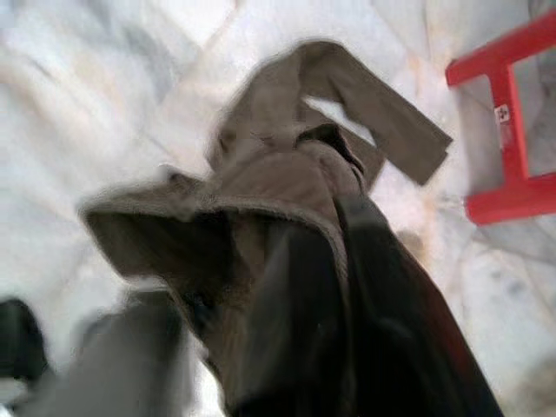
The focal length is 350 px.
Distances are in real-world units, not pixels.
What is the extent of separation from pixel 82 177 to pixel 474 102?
2.612 ft

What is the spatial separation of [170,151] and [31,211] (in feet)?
0.791

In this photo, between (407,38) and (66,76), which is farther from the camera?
(407,38)

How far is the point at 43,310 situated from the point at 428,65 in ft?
2.788

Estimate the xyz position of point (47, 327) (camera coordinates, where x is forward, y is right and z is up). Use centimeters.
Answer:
(56.5, -37.5, -19.9)

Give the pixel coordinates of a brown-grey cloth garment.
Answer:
(278, 175)

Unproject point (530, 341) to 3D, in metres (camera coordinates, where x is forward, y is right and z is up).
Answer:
(0.779, 0.563, -0.307)

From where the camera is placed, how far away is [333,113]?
669 millimetres

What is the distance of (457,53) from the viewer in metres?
0.748

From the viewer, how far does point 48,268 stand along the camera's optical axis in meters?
0.568

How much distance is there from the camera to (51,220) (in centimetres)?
57.3

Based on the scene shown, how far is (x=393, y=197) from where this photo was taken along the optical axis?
694 millimetres

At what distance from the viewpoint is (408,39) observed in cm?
71.8

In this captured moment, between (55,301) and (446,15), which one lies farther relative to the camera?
(446,15)

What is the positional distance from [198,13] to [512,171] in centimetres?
61.2

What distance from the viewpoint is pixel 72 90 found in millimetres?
571

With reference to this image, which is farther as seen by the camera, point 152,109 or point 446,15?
point 446,15

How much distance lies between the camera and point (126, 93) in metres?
0.588
